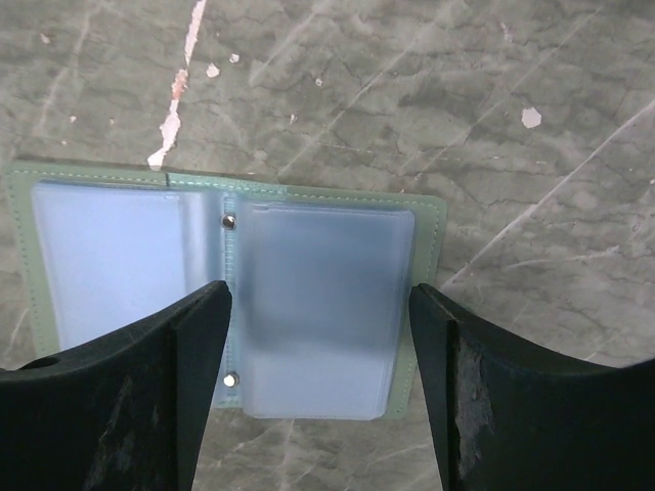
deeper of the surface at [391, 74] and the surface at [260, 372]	the surface at [260, 372]
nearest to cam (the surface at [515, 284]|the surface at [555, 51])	the surface at [555, 51]
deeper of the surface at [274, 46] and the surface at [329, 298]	the surface at [329, 298]
